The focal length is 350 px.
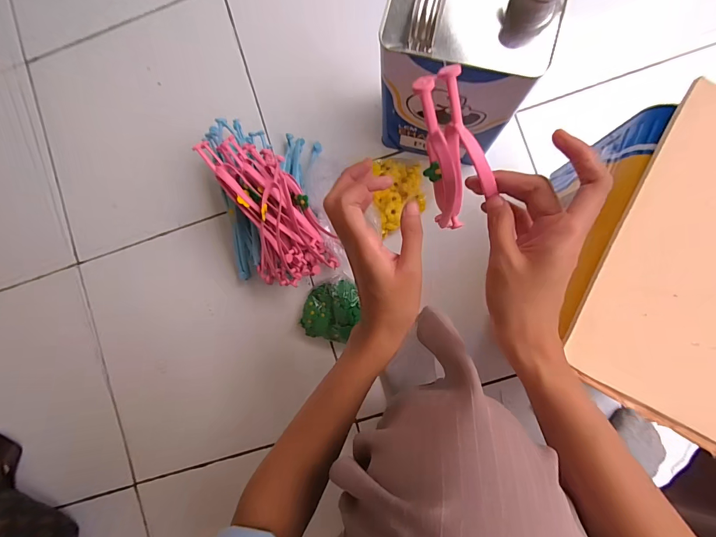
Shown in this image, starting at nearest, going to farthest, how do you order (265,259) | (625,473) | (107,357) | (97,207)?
(625,473)
(265,259)
(107,357)
(97,207)

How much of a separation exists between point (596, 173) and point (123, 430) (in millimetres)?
742

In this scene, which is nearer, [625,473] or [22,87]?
[625,473]

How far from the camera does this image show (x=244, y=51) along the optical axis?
2.003ft

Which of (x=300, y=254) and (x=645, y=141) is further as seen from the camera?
(x=300, y=254)

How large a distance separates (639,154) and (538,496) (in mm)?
332

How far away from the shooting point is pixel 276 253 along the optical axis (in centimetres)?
50.3

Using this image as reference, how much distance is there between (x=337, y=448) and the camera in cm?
29.5

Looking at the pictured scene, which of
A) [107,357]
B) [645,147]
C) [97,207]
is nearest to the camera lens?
[645,147]

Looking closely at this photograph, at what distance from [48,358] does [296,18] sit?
2.484 feet

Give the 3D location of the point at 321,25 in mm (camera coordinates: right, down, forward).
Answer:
(-64, -431, 625)

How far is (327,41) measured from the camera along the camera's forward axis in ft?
2.08

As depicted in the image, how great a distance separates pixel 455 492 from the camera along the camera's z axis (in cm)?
16.4

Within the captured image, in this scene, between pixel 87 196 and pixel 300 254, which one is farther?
pixel 87 196

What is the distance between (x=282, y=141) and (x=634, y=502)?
597 millimetres

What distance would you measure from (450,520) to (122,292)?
2.075ft

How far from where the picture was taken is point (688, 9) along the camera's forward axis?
2.013ft

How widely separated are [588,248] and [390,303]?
0.22 metres

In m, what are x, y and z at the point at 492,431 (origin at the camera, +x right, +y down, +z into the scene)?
(0.071, 0.086, 0.185)

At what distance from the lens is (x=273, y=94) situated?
61.1 centimetres

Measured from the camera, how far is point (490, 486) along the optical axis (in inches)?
6.40

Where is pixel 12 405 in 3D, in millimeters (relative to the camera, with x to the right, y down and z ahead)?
(-635, 251, 628)

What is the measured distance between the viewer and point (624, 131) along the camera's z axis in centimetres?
36.4
